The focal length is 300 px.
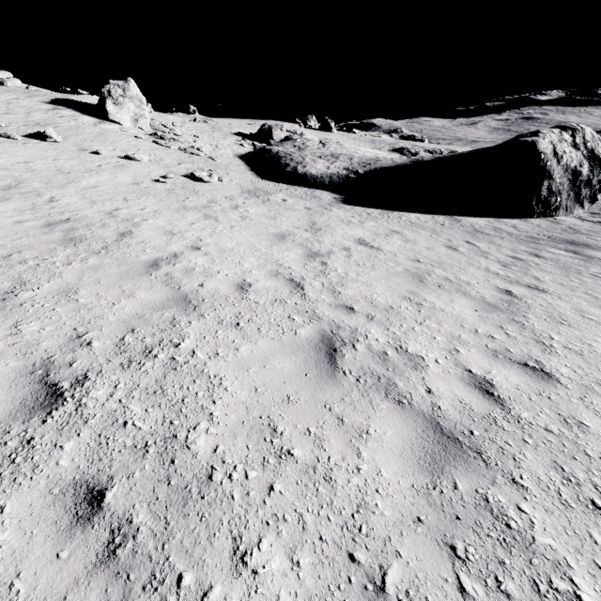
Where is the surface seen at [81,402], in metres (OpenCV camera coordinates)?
(-2.19, 1.02, 3.00)

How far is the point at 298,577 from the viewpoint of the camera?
1932 millimetres

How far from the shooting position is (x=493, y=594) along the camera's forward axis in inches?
75.8

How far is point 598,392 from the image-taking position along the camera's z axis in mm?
3838

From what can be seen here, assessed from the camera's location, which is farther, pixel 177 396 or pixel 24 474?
pixel 177 396

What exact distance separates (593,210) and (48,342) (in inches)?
1125

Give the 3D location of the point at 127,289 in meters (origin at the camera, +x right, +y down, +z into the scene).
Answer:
(-2.94, -0.18, 5.10)

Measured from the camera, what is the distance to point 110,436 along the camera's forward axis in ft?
8.86

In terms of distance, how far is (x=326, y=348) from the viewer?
4.15 meters

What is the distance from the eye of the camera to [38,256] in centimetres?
595

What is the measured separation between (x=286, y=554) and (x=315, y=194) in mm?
17858

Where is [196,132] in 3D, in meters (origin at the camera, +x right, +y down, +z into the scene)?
(-9.39, -15.17, 27.20)

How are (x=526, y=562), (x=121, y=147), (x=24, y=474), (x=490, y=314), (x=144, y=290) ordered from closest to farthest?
(x=526, y=562) → (x=24, y=474) → (x=144, y=290) → (x=490, y=314) → (x=121, y=147)

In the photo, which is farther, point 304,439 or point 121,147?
point 121,147

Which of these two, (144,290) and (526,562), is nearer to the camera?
(526,562)

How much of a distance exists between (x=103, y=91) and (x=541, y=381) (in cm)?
3014

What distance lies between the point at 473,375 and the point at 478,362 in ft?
1.25

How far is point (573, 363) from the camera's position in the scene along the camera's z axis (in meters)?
4.38

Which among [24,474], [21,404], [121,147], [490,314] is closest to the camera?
[24,474]

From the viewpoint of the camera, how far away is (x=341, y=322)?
4.85 m

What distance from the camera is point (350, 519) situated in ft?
7.38

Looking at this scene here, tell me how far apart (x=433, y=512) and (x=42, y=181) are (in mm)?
15032

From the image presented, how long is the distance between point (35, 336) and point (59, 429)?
5.84 ft
